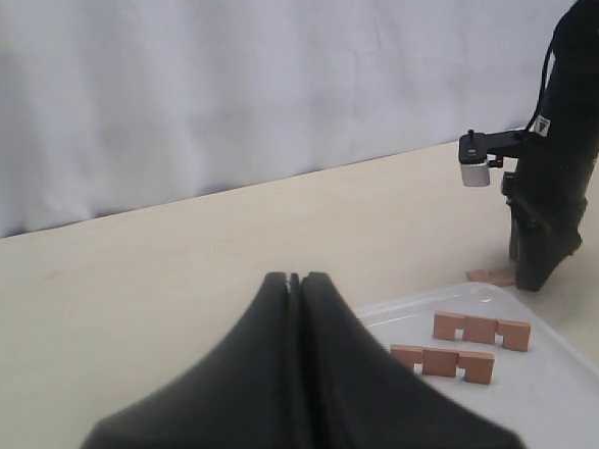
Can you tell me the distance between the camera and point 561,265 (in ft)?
1.58

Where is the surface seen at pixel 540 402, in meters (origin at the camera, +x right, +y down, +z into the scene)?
(0.159, 0.117, 0.340)

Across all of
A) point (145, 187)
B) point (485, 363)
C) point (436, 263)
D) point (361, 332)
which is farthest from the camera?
point (145, 187)

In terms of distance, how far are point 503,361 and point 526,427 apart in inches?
2.24

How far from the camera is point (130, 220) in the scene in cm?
61.6

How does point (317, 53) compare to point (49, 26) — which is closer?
point (49, 26)

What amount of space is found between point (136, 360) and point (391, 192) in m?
0.38

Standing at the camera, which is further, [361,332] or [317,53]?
[317,53]

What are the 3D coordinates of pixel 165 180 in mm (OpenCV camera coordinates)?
(-172, -57, 646)

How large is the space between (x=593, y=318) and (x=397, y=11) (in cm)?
46.4

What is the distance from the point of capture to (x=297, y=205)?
0.63 meters

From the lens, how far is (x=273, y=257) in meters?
0.52

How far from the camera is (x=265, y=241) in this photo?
1.814ft

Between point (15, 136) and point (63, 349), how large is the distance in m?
0.27

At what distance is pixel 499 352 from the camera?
0.38 metres

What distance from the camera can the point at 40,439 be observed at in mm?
337

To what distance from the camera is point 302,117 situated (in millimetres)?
686

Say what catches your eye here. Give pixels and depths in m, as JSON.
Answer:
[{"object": "tray", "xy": [552, 405], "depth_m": 0.337}]
